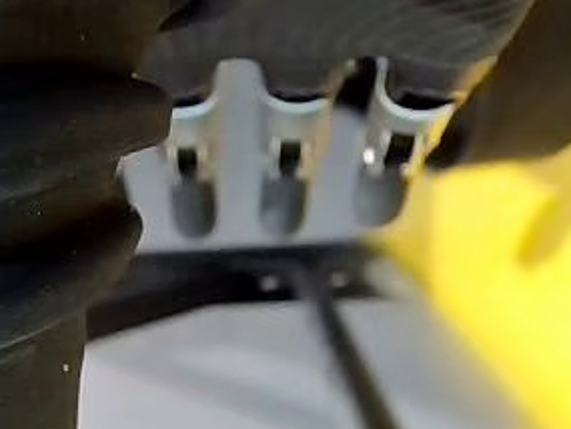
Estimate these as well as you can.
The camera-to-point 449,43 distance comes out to 10.8 cm.
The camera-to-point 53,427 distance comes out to 6.9 cm.
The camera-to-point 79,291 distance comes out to 6.3 cm.
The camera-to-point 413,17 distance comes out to 9.9 cm.
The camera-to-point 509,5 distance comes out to 10.0 cm.
